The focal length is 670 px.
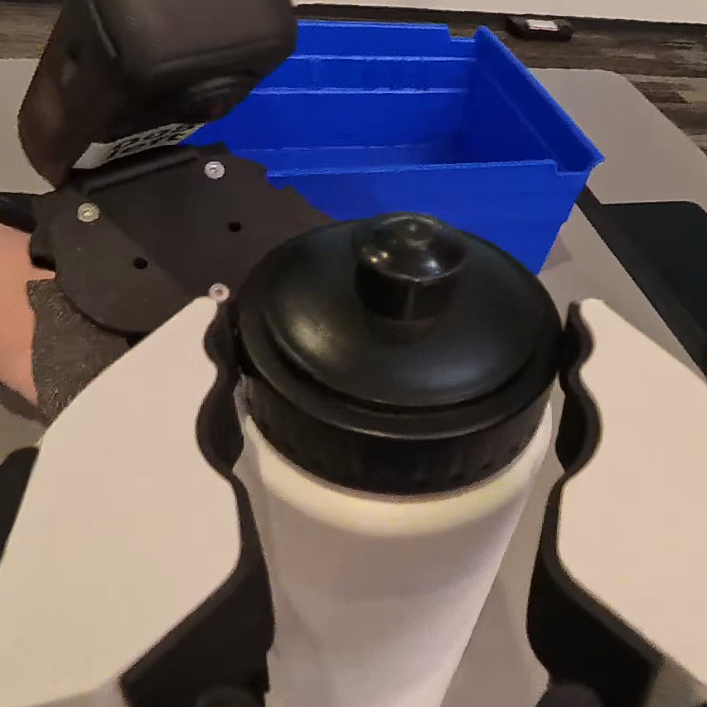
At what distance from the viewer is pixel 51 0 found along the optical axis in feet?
8.508

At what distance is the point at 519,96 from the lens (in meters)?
0.484

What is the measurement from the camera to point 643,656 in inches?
2.49

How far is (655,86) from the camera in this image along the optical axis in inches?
103.94

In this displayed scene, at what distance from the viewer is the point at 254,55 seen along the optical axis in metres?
0.142

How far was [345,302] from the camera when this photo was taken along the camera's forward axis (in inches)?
5.05

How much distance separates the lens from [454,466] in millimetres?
122

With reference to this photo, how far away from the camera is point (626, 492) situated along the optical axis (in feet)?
0.265

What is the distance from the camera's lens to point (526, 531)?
333 millimetres
